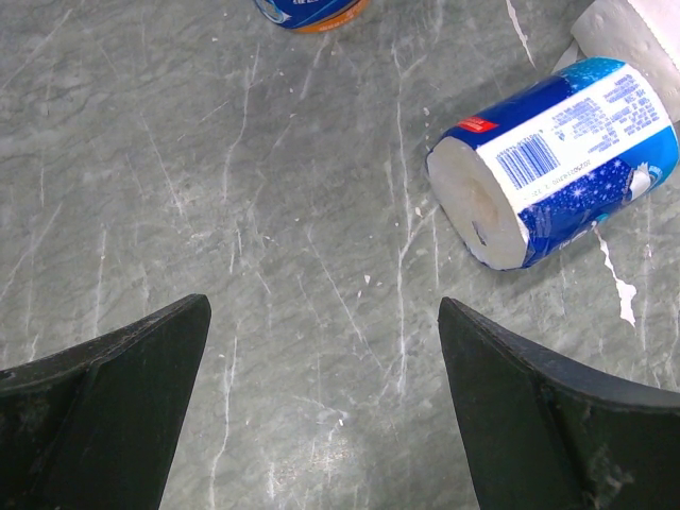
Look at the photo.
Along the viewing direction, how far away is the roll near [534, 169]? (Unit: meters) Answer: 0.231 m
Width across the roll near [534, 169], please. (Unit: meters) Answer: 0.092 m
